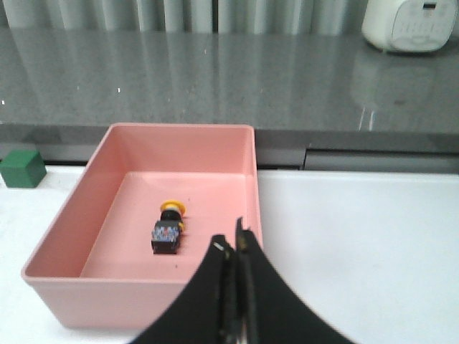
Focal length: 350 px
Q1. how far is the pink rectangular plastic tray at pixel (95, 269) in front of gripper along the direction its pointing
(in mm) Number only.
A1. 291

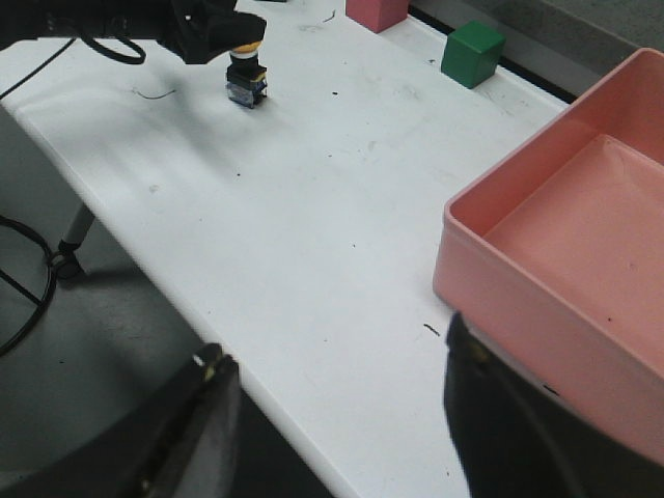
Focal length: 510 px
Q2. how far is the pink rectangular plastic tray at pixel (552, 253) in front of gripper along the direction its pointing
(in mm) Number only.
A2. 326

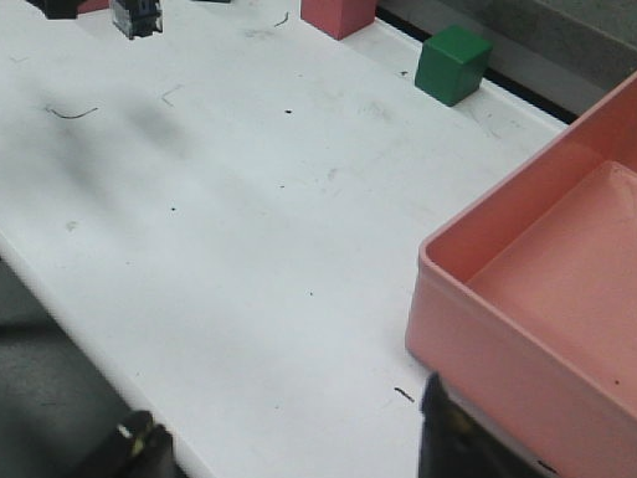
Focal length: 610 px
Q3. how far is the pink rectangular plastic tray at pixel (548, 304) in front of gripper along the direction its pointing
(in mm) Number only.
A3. 328

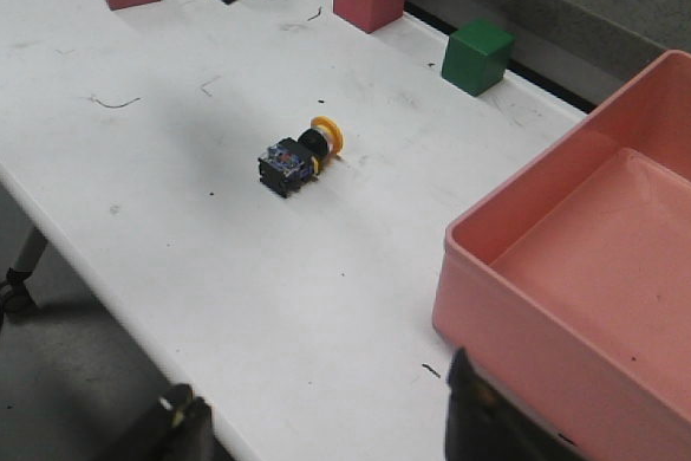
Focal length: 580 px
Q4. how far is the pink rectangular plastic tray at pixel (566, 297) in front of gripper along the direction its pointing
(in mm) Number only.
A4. 317

